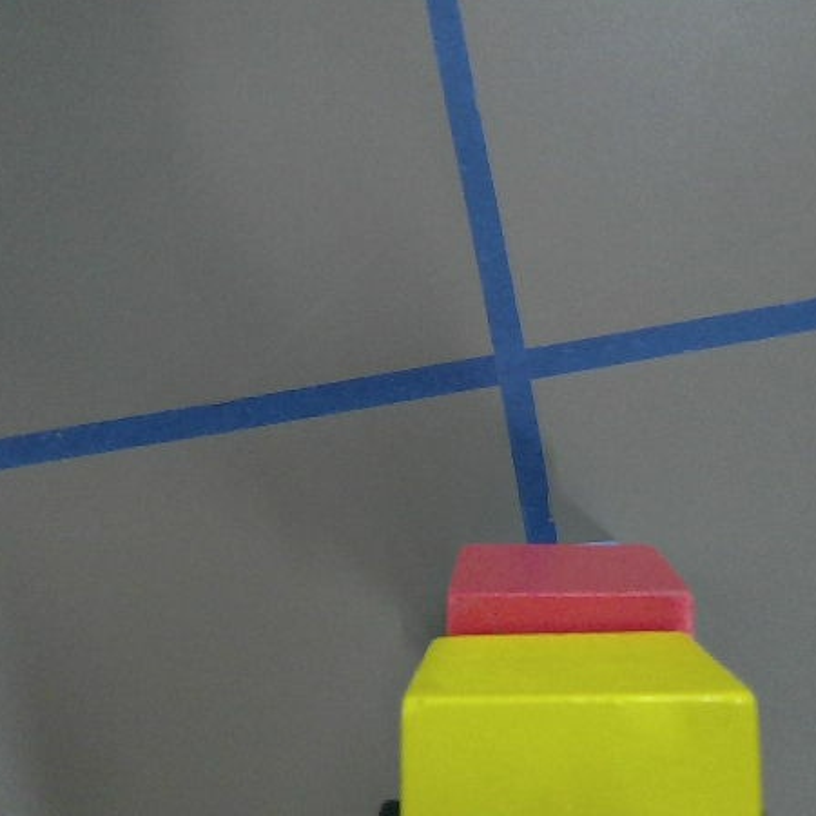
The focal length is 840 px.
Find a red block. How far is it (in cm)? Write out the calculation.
Position in the image: (512, 588)
Opposite edges: (450, 589), (688, 589)
Apparent span = 688 - 450 = 238 px
Physical span ~ 5.4 cm
Distance = focal length * physical span / apparent span = 840 * 5.4 / 238 = 19.1 cm
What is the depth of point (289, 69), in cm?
26.9
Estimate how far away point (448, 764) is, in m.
0.141
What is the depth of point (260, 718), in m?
0.273
